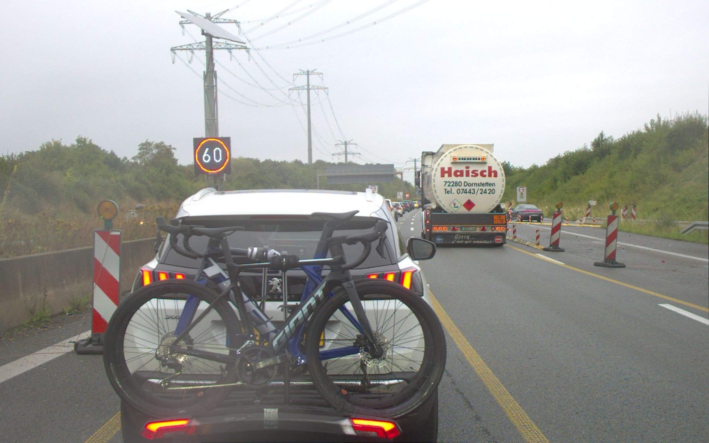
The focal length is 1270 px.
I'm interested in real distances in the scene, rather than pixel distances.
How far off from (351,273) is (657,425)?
11.4 feet

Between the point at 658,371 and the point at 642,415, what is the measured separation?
96.8 inches

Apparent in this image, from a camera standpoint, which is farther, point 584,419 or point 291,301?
point 584,419

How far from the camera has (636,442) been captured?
7.98 m

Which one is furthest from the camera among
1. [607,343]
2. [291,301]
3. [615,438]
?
[607,343]

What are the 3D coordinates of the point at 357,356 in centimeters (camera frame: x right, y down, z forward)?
(3, 72, 658)

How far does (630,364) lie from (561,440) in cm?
380

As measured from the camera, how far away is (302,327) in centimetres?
591

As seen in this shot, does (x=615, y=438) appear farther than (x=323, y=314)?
Yes

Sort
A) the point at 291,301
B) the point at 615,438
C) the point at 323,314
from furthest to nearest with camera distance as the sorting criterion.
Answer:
the point at 615,438, the point at 291,301, the point at 323,314

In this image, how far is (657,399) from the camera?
32.2 feet

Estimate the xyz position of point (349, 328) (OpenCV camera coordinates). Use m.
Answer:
(-0.01, 0.58, 6.65)

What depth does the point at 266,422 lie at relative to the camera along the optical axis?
5.93 metres

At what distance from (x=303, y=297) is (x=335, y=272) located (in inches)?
24.7

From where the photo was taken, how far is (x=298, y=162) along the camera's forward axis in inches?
237

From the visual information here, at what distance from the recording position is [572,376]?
11085 millimetres

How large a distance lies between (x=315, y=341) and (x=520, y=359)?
20.3ft

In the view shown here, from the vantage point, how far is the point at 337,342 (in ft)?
21.1

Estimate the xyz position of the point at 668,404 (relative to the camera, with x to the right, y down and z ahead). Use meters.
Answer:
(2.37, 1.40, 9.47)

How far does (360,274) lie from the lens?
6.10m

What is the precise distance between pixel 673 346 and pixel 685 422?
4672 mm

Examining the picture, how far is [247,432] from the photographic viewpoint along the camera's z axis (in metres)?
5.96

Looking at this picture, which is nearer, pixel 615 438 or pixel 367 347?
pixel 367 347
